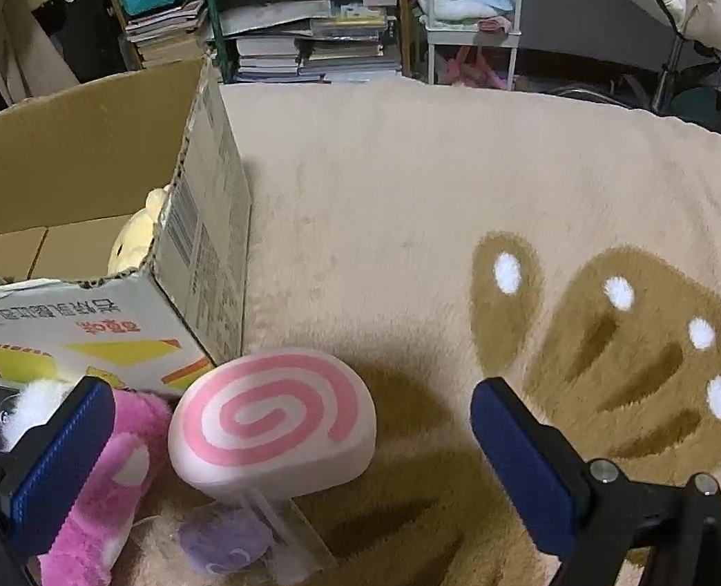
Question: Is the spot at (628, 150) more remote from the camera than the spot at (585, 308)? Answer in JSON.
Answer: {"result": true}

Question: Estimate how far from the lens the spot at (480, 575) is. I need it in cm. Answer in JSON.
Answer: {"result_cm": 15.5}

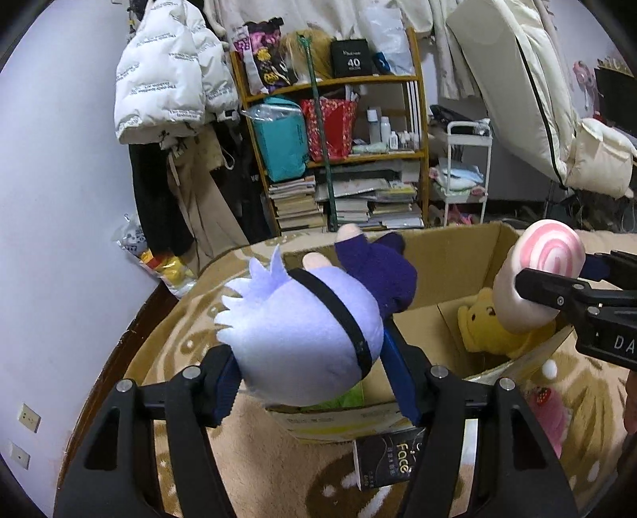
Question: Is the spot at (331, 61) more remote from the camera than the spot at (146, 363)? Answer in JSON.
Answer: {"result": true}

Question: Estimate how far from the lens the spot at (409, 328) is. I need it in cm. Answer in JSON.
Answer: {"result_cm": 25.2}

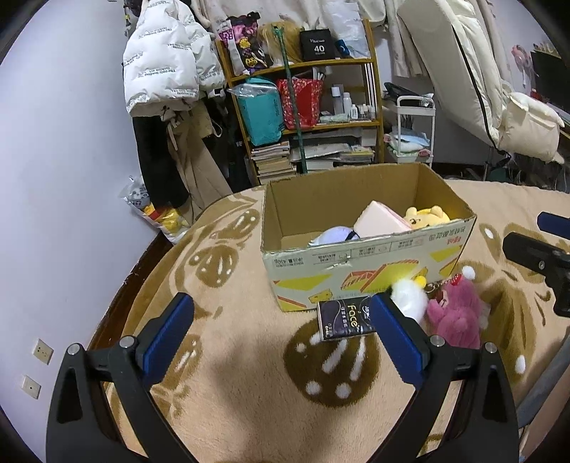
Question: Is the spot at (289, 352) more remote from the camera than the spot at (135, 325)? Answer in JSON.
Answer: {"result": false}

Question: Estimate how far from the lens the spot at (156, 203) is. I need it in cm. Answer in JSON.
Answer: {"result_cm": 90.1}

